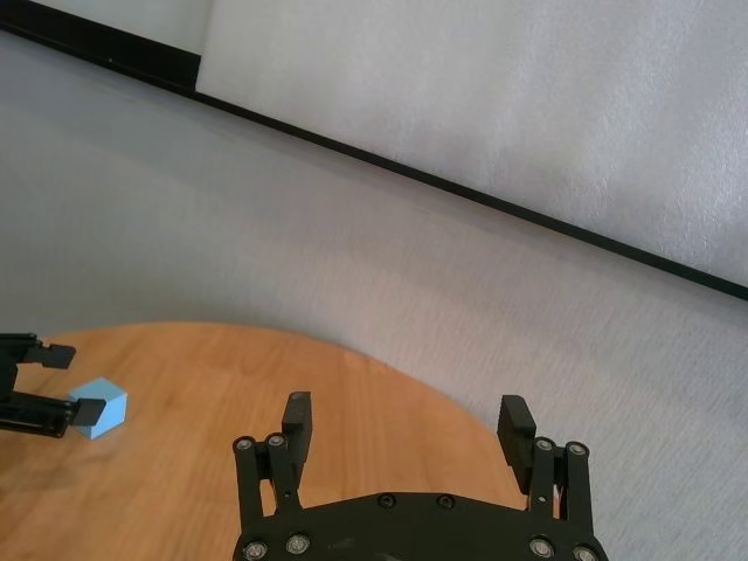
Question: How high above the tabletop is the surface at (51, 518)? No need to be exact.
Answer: Approximately 0.00 metres.

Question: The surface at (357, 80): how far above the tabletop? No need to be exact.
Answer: Approximately 0.32 metres.

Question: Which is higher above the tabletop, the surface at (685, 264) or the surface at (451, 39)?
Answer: The surface at (451, 39).

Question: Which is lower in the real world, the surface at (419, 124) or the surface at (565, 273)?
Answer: The surface at (565, 273).

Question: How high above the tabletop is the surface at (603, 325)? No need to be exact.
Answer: Approximately 0.16 metres.

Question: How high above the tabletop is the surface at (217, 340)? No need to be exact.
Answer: Approximately 0.00 metres.

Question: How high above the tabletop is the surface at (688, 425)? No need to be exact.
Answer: Approximately 0.10 metres.

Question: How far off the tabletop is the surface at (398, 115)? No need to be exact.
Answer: Approximately 0.30 metres.

